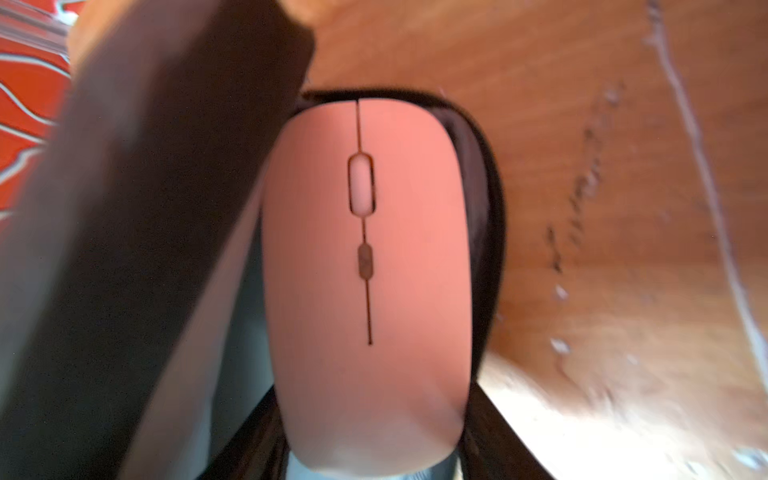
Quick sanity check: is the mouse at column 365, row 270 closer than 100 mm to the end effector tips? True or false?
true

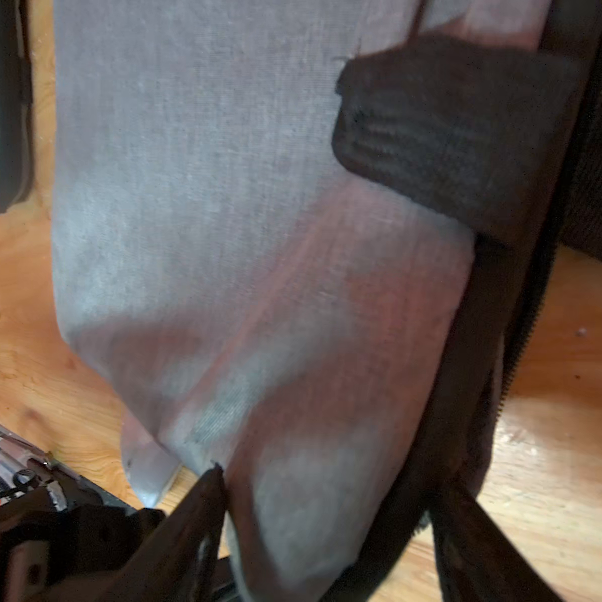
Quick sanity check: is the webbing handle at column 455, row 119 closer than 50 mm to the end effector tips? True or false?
false

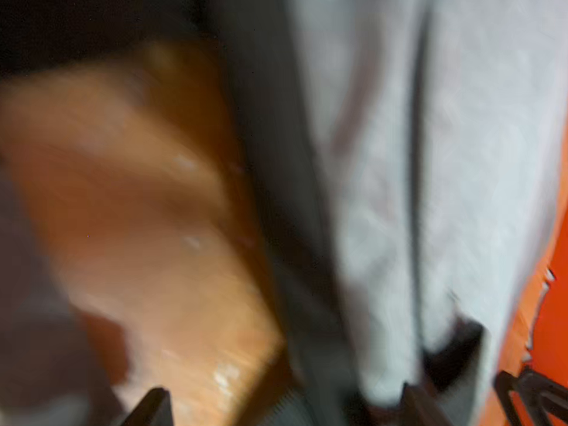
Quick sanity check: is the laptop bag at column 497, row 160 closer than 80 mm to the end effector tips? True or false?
false

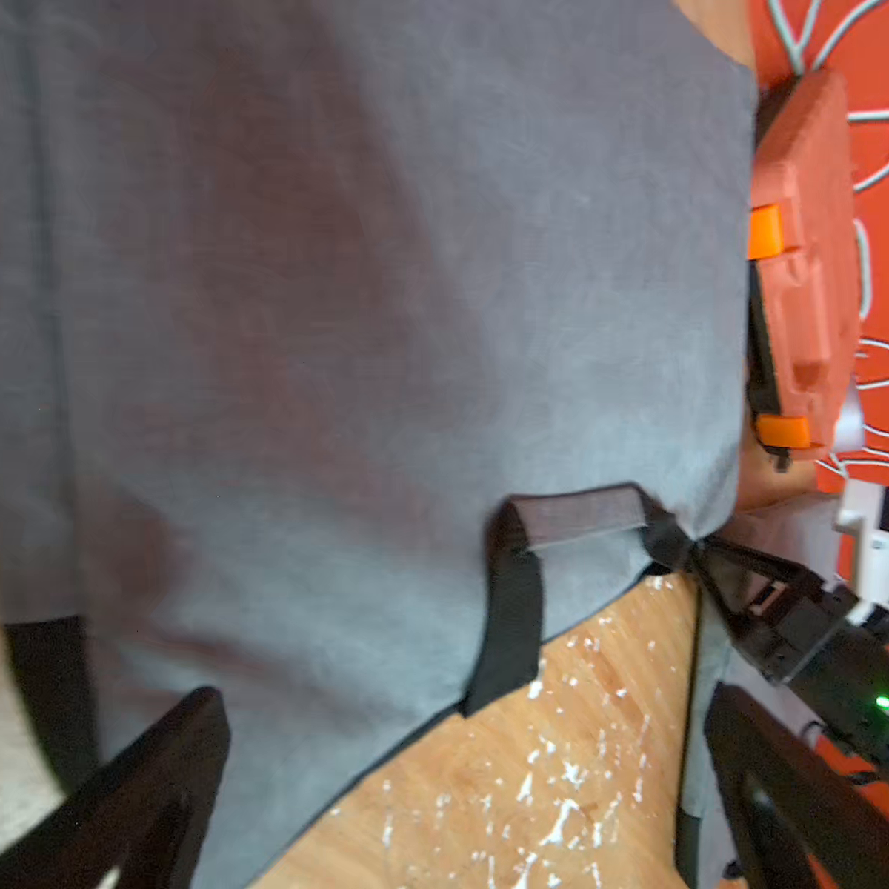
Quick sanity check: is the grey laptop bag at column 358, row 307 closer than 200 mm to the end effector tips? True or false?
true

